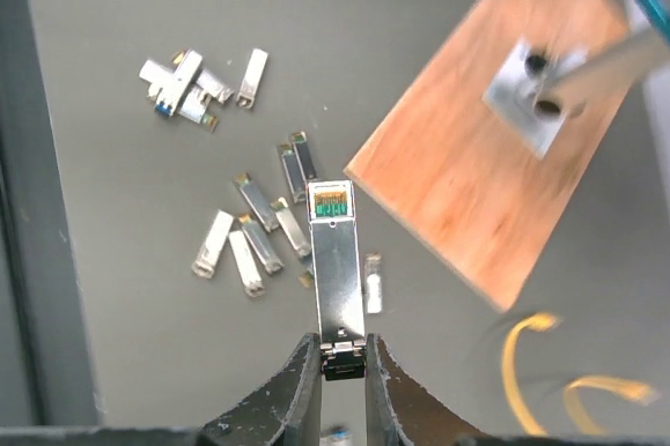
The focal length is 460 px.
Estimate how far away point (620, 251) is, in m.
0.550
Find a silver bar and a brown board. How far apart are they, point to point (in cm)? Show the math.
Silver bar: at (248, 187), depth ≈ 38.4 cm
Brown board: at (443, 164), depth ≈ 45.6 cm
Offset in the image plane ≈ 18.4 cm
Depth offset = 45.6 - 38.4 = 7.2 cm
Straight-line distance = sqrt(offset in the image plane^2 + depth offset^2) = sqrt(18.4^2 + 7.2^2) = 19.8 cm
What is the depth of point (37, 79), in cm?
34.1
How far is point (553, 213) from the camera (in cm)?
50.6
